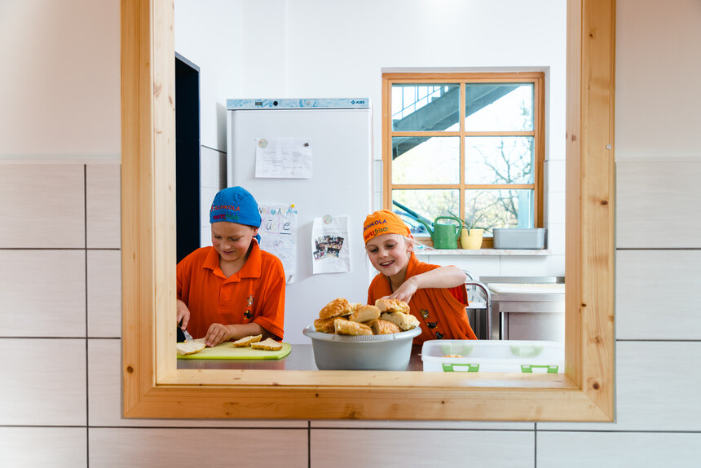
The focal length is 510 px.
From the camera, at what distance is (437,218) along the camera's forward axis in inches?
126

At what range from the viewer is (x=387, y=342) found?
1.10m

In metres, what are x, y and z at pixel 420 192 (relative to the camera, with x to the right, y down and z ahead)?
(0.46, -0.27, 3.34)

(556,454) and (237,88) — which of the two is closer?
(556,454)

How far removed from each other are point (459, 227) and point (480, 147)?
0.54m

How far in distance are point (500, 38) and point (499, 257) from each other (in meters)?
1.34

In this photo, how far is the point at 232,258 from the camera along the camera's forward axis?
1.73 meters

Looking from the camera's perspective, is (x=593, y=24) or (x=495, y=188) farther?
(x=495, y=188)

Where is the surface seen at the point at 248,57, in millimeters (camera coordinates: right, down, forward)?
(-603, -1040, 3010)

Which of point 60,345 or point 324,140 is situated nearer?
point 60,345

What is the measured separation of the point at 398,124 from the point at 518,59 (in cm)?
82

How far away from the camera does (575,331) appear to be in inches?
38.8

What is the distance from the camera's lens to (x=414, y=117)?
3.31 metres

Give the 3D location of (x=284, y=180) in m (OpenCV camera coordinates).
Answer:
(-0.32, -0.26, 2.49)

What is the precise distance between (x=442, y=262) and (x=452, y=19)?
1484 millimetres

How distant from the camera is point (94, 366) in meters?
1.02

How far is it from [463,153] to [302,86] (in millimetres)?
1103

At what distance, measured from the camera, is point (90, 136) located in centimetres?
102

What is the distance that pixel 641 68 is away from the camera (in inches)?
37.9

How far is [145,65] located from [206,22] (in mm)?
1605

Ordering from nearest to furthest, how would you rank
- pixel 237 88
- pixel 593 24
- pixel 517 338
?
pixel 593 24 < pixel 517 338 < pixel 237 88

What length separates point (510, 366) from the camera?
1136 mm

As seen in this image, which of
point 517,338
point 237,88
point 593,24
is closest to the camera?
point 593,24
